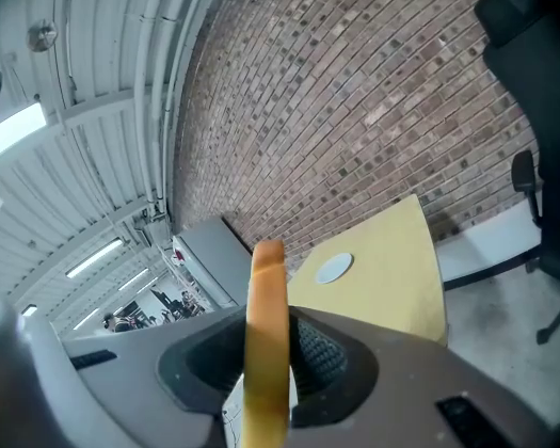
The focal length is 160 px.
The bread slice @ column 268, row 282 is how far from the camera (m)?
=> The bread slice @ column 268, row 282 sits about 0.103 m away.
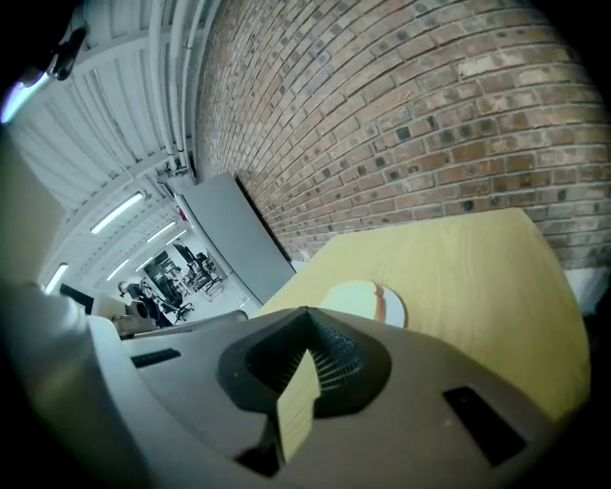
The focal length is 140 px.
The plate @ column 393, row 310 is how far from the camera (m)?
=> The plate @ column 393, row 310 sits about 0.186 m away.
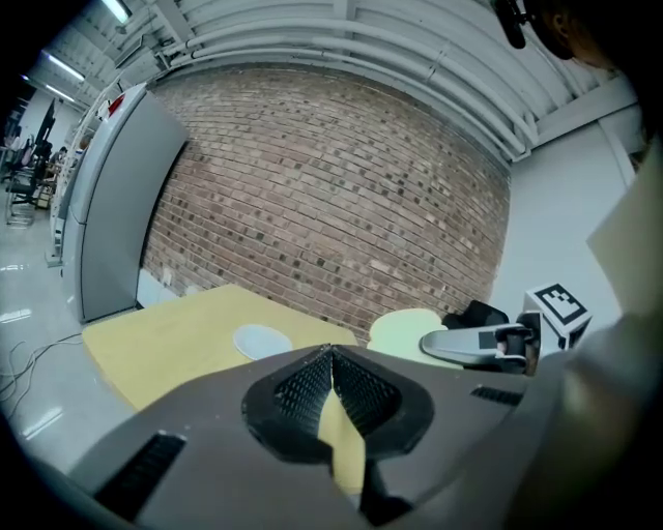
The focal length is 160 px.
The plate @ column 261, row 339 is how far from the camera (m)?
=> The plate @ column 261, row 339 sits about 0.386 m away.
